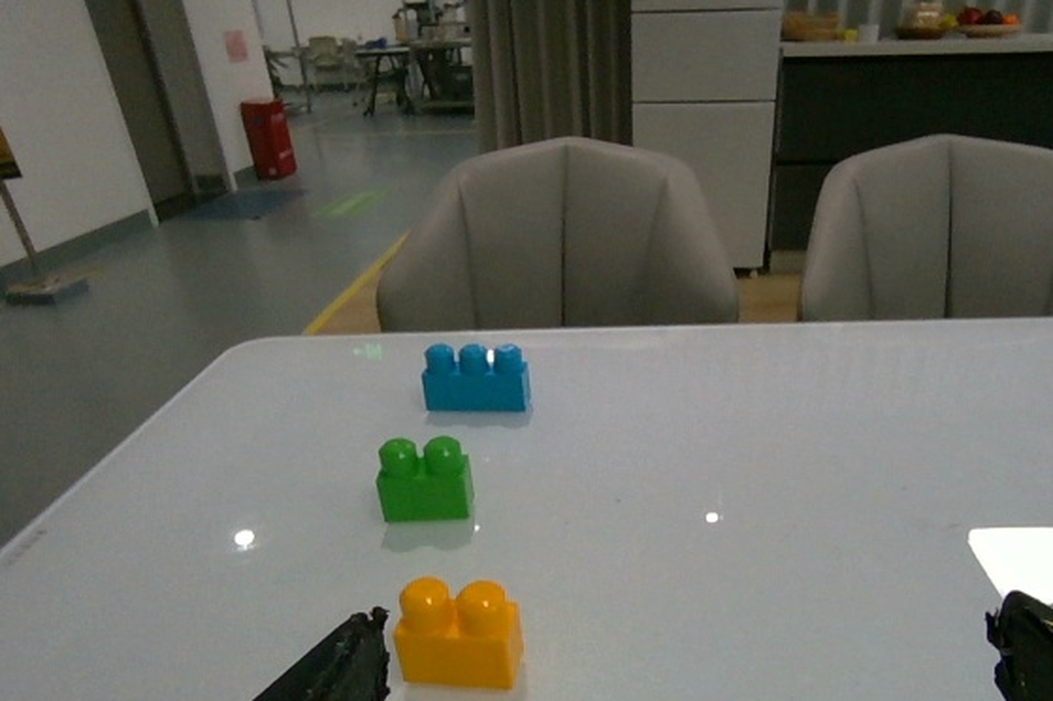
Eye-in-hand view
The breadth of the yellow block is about sixty-nine millimetres.
